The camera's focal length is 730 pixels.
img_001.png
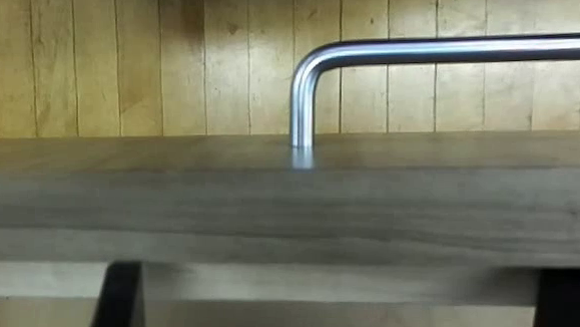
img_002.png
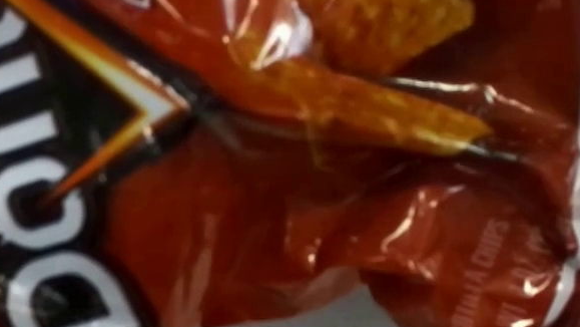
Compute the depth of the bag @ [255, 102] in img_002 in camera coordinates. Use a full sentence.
The camera's distance to the bag @ [255, 102] in img_002 comes out to 10.9 cm.
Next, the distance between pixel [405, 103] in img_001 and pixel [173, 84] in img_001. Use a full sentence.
Pixel [405, 103] in img_001 and pixel [173, 84] in img_001 are 29.4 cm apart.
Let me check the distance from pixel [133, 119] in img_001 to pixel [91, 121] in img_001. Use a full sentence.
The Euclidean distance from pixel [133, 119] in img_001 to pixel [91, 121] in img_001 measures 5.6 cm.
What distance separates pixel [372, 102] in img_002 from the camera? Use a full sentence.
Pixel [372, 102] in img_002 has a depth from the camera of 11.2 cm.
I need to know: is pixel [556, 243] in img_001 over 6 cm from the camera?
Yes
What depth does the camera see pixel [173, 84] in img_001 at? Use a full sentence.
The z-distance from the camera to pixel [173, 84] in img_001 is 95.4 cm.
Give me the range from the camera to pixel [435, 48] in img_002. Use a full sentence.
From the lens, pixel [435, 48] in img_002 is about 11.5 cm away.
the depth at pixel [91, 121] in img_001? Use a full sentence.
Relative to the camera, pixel [91, 121] in img_001 sits at a depth of 95.2 cm.
